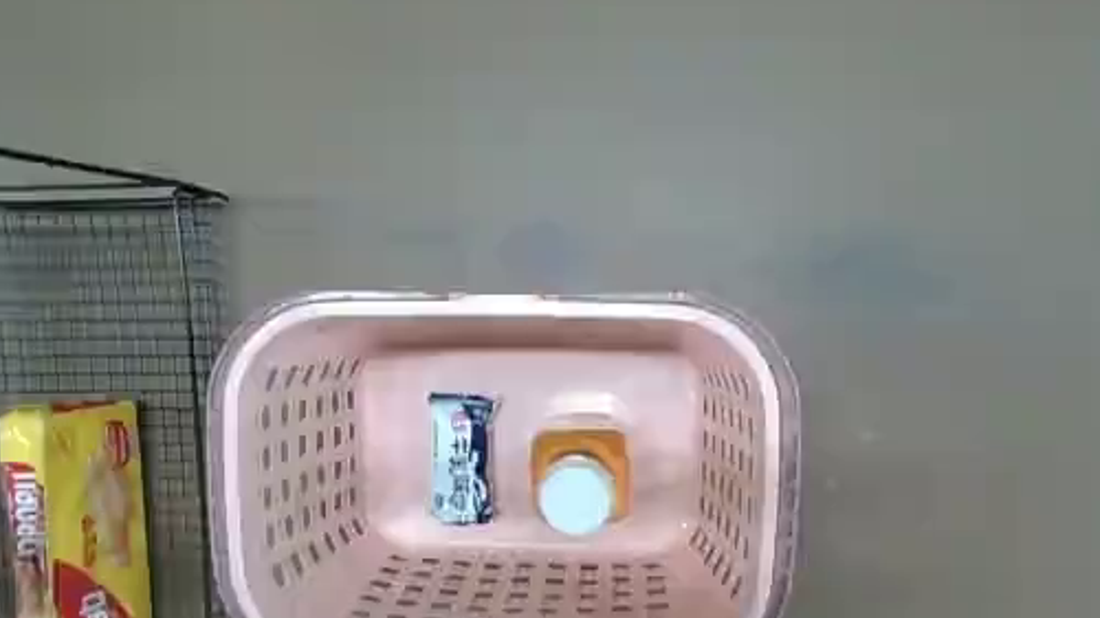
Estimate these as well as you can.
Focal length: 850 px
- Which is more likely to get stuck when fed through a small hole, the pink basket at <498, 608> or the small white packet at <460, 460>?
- The pink basket.
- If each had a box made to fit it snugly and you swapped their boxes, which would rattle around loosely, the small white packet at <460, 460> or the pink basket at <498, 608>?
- The small white packet.
